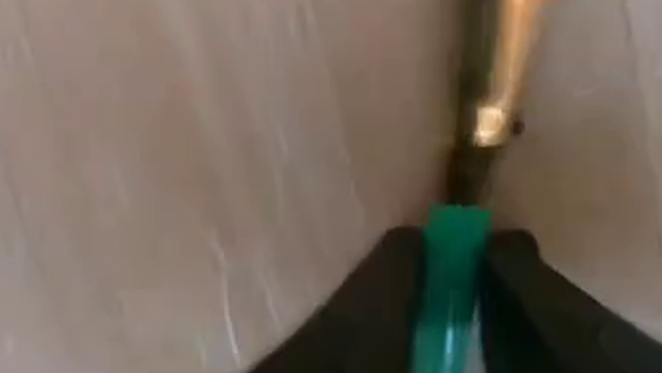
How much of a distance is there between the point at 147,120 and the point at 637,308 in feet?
0.279

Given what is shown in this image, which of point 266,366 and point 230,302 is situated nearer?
point 266,366

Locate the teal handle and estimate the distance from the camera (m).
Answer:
(444,237), 0.095 m

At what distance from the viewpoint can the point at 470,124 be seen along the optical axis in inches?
3.74

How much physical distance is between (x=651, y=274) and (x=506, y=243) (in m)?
0.025

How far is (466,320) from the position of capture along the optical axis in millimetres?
98

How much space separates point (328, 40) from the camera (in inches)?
3.85

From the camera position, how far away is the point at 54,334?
0.121 metres

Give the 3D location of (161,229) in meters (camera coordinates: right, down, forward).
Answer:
(-0.028, 0.007, 0.112)

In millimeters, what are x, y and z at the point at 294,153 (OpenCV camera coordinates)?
(-6, -5, 105)

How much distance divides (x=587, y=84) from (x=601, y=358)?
4.4 cm

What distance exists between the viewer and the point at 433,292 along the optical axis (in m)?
0.097

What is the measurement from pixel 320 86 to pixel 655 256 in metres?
0.060

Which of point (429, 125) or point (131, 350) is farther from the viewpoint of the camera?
point (131, 350)

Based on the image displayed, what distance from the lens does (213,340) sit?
0.118m

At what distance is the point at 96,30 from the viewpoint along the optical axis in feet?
0.337

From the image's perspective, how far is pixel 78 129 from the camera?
108 mm

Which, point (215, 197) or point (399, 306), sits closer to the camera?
point (399, 306)
